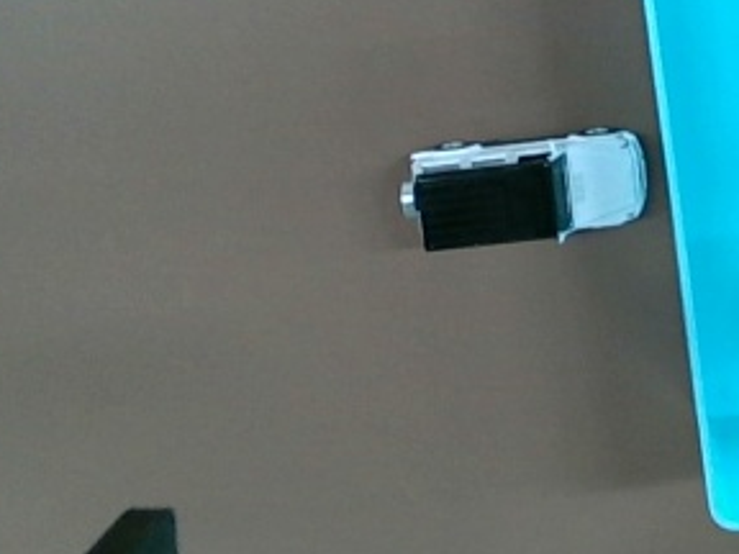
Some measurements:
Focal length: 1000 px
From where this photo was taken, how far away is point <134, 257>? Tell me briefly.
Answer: Point <134, 257> sits 604 mm from the camera.
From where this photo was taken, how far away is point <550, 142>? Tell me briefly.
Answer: Point <550, 142> sits 527 mm from the camera.
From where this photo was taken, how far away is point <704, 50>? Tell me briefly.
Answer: Point <704, 50> sits 516 mm from the camera.
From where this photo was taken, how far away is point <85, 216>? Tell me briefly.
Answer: Point <85, 216> sits 600 mm from the camera.
